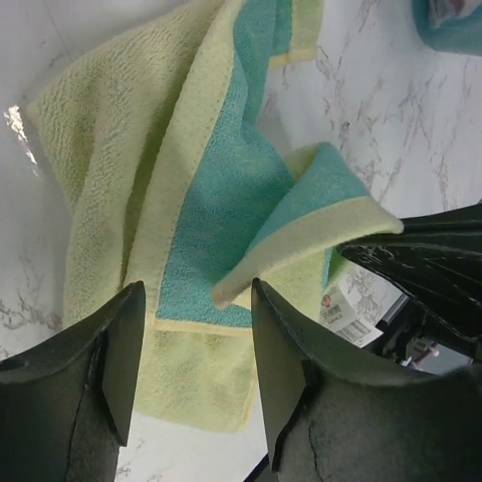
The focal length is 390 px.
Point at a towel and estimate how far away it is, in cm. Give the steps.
Location: (185, 203)
Endpoints: (66, 269), (347, 168)
Span in the image = sqrt((347 - 66)^2 + (269 - 168)^2) = 299 px
Physical span: about 12.9 cm
Depth = focal length * physical span / span in the image = 390 * 12.9 / 299 = 16.8 cm
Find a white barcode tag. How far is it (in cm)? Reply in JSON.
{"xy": [338, 316], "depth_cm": 34.8}
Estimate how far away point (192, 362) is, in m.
0.212
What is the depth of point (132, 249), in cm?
16.7
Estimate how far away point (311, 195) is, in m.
0.166
